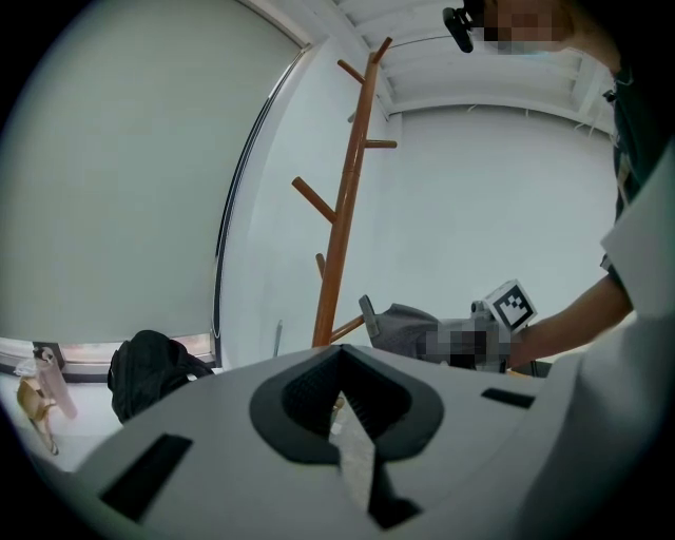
greater camera distance (the spot at (388,187), the cap at (408,327)): the spot at (388,187)
nearest pick (the spot at (405,387), the rack at (345,228)): the spot at (405,387)
nearer item, the spot at (460,182) vs the spot at (315,178): the spot at (315,178)
closer to camera (the spot at (269,292) vs the spot at (441,300)): the spot at (269,292)
the spot at (322,234) camera distance: 75.5cm
